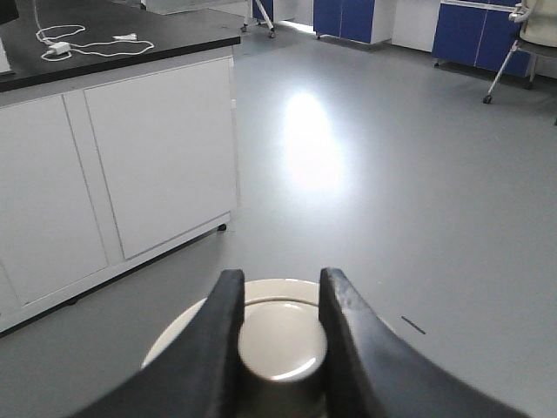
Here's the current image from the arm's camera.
What distance is point 336,199 from the camera at? In meters, please. 2.03 m.
What distance is point 441,176 from the camera at? In meters, please. 2.20 m.
how far between point 336,199 and point 23,195
In meters, please. 1.28 m.
